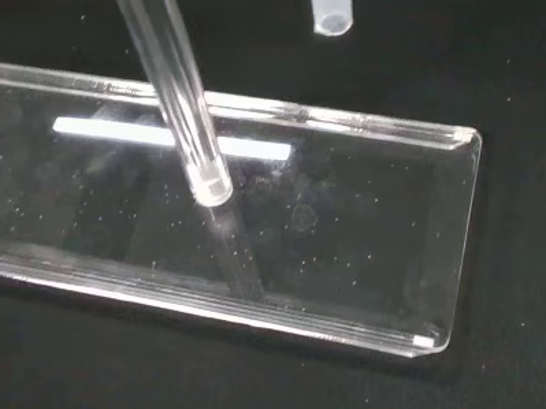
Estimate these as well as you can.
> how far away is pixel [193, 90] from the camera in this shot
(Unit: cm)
27.6 cm.
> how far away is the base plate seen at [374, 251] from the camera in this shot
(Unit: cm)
31.2 cm.
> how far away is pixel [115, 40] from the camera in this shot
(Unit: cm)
39.2 cm.
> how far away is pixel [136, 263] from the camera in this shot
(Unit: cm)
32.2 cm.
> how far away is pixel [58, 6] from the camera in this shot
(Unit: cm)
40.8 cm.
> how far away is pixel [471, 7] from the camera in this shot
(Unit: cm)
37.5 cm.
